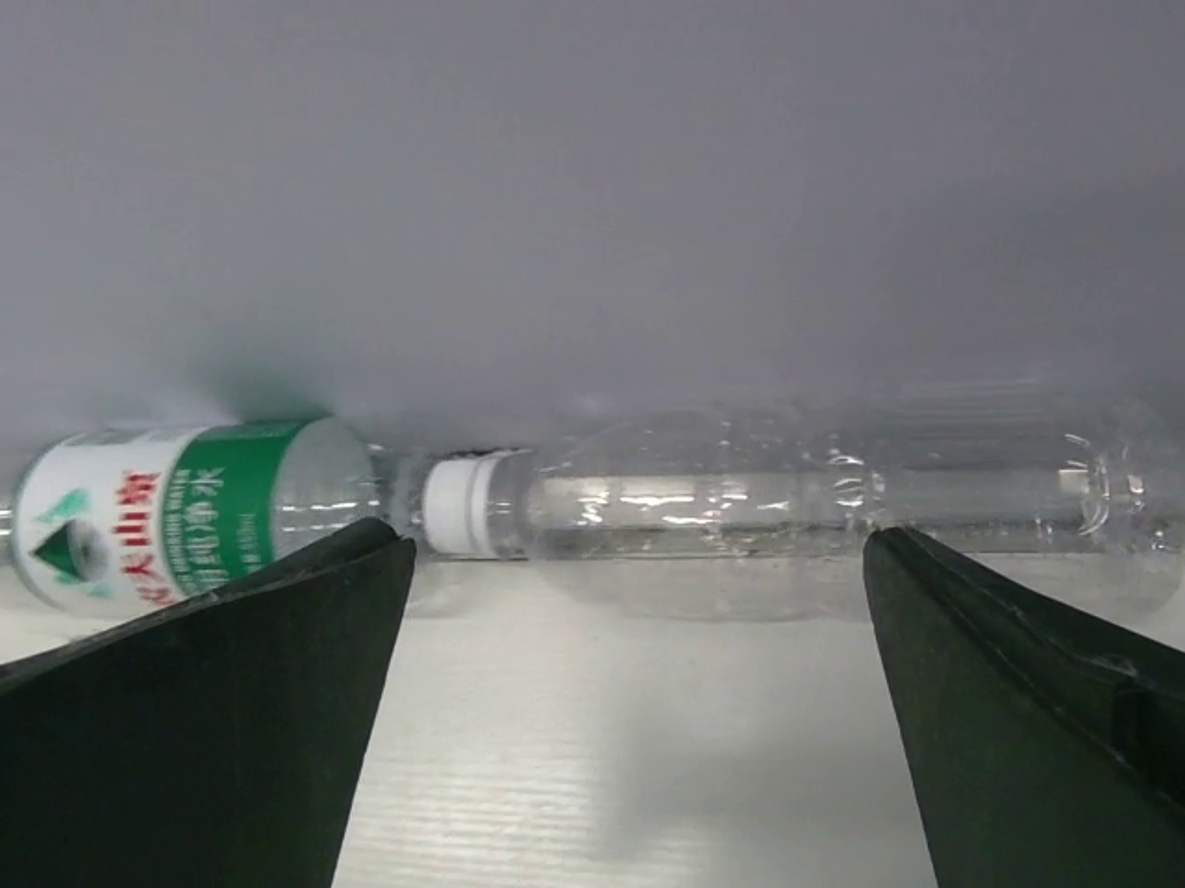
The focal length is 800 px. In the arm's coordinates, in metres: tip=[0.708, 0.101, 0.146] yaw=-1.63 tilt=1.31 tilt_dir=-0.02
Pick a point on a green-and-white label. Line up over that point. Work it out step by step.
Green-and-white label: pixel (143, 504)
Spot straight below the gripper: (695, 654)
Gap right in the image: about -0.163 m
Gap up in the image: about 0.038 m
Image right, in the arm's axes = (cos(yaw), sin(yaw)) = (cos(-1.63), sin(-1.63)) = (-0.059, -0.998)
Image up, in the arm's axes = (-sin(yaw), cos(yaw)) = (0.998, -0.059)
Move = gap right * image right + gap up * image up = -0.163 * (-0.059, -0.998) + 0.038 * (0.998, -0.059) = (0.048, 0.160) m
Goal = tip + move = (0.708, 0.101) + (0.048, 0.160) = (0.756, 0.261) m
Length of the move = sqrt(0.048^2 + 0.160^2) = 0.167 m
Lined up to begin with (within 0.02 m)? 0.167 >= 0.02, so no
